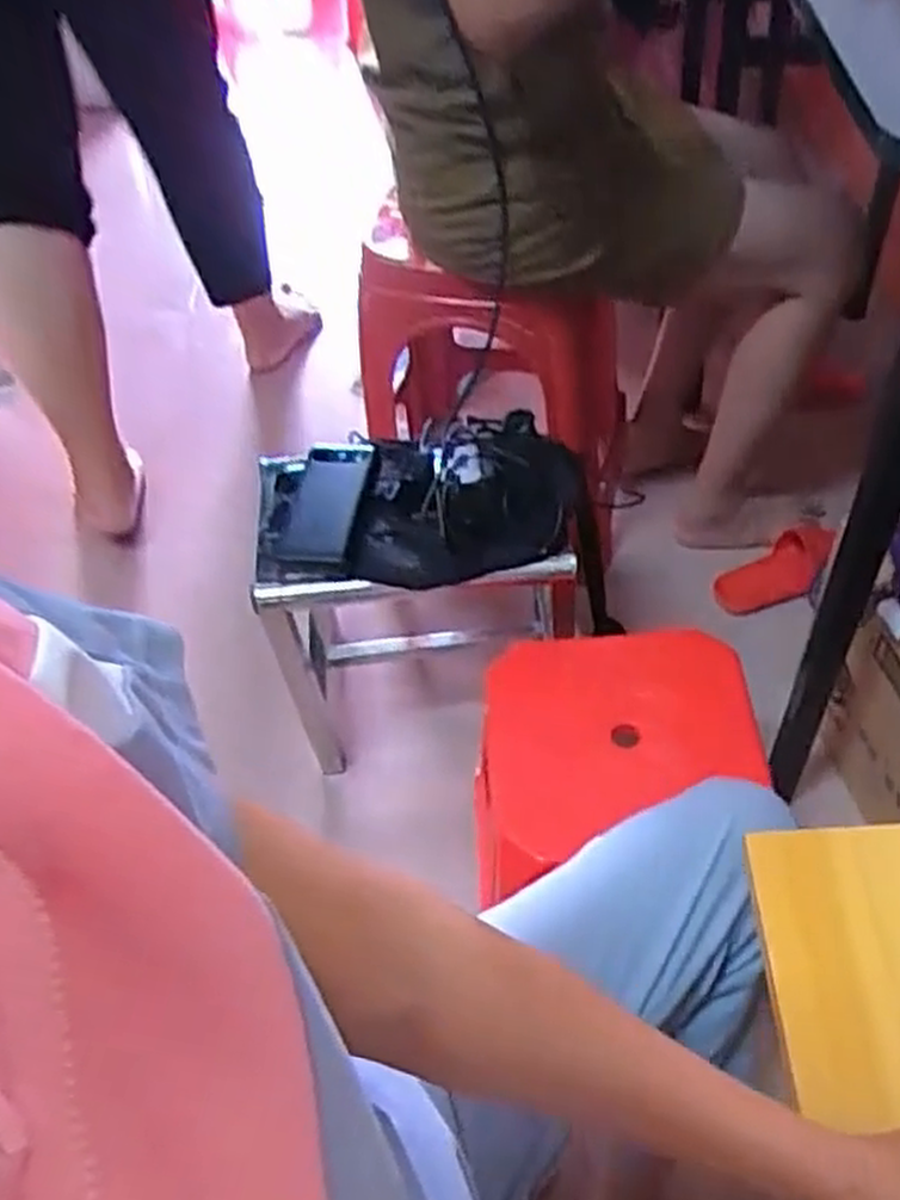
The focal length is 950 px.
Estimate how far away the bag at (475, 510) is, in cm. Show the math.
Edge pixels: (349, 542), (578, 482)
Actual span ≈ 23.1 cm
Apparent span = √((578 - 349)² + (542 - 482)²) = 237 px
Distance from the camera = focal length · actual span / apparent span = 950 · 23.1 / 237 = 92.6 cm
